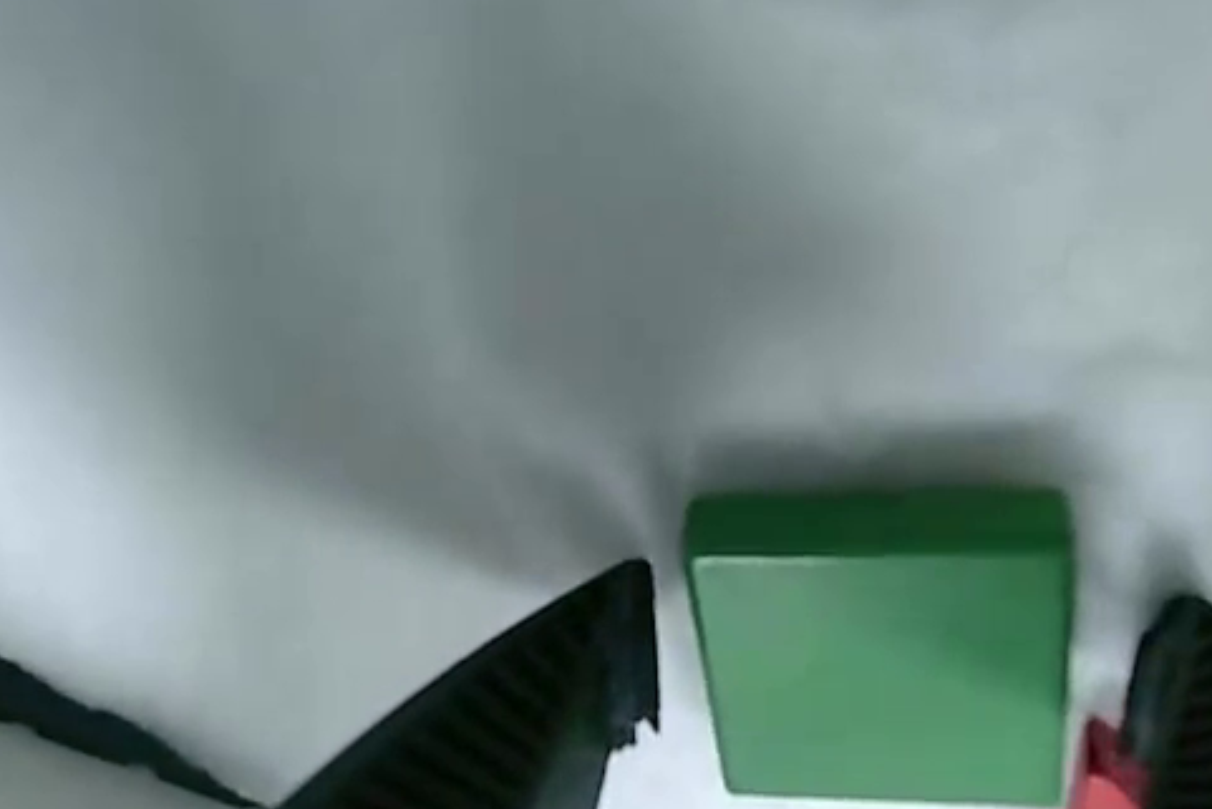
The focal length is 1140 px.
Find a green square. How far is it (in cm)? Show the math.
Pixel: (880, 628)
Opposite edges: (704, 646), (1067, 646)
Apparent size = 1067 − 704 = 363 px
Real size ≈ 3.8 cm
Distance from the camera = focal length × real size / apparent size = 1140 × 3.8 / 363 = 11.9 cm
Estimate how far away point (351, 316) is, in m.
0.113
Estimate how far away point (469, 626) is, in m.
0.135
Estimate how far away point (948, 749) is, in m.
0.128
